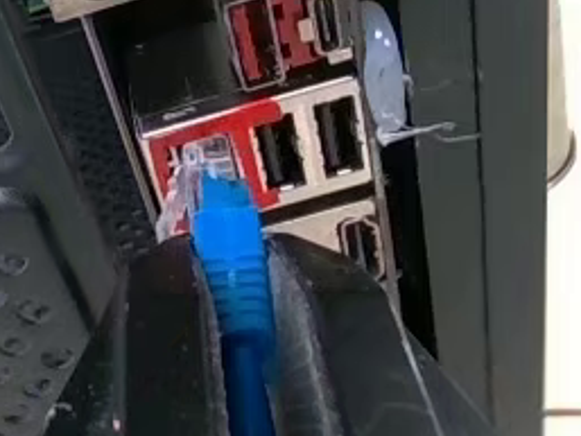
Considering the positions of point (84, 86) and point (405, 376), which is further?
point (84, 86)

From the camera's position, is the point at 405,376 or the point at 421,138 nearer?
the point at 405,376

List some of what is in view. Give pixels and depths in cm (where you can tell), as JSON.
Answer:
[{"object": "port", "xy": [179, 145], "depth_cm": 12.1}, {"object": "blue ethernet cable", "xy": [243, 412]}]

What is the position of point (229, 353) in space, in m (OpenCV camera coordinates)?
(-0.006, 0.013, 0.085)

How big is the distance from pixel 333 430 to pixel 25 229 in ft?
0.212

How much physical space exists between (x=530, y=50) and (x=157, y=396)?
0.073m

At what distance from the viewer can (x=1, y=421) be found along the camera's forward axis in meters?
0.137

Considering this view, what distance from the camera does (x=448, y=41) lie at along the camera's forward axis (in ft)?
0.378

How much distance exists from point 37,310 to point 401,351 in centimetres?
6.8

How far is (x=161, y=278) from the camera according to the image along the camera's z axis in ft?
0.268

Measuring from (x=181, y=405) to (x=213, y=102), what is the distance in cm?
6.2

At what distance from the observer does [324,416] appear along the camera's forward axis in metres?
0.068

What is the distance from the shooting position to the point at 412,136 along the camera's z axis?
0.123 m

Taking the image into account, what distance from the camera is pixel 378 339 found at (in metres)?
0.075

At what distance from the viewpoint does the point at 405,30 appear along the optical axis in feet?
0.372

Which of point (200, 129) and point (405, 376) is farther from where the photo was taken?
point (200, 129)

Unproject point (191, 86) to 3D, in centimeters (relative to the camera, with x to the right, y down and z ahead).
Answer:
(-1.4, -1.8, 12.3)

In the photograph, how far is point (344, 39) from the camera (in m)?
0.115
